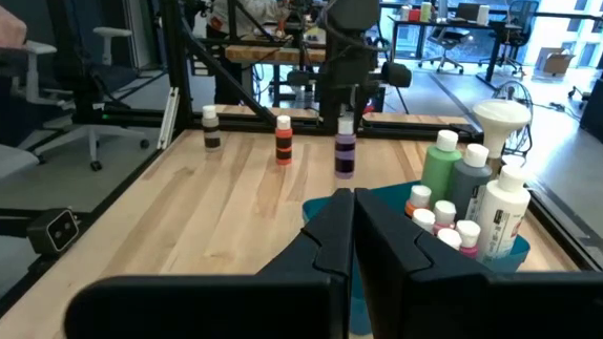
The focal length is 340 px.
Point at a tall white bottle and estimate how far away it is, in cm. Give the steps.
Pixel: (504, 202)
Endpoints: (488, 261), (515, 167)
Size in pixels = √((515 − 488)² + (261 − 167)²) = 98 px
Physical size ≈ 11.7 cm
Depth = focal length × physical size ÷ size in pixels = 340 × 11.7 ÷ 98 = 40.6 cm
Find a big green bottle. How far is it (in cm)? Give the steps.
Pixel: (441, 156)
Endpoints: (424, 162), (451, 172)
Size in pixels = √((451 − 424)² + (172 − 162)²) = 29 px
Physical size ≈ 3.9 cm
Depth = focal length × physical size ÷ size in pixels = 340 × 3.9 ÷ 29 = 45.7 cm
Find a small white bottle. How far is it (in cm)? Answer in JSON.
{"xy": [423, 216], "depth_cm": 41.1}
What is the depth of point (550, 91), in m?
3.837
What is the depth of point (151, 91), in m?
3.162
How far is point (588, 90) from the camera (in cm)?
357.6
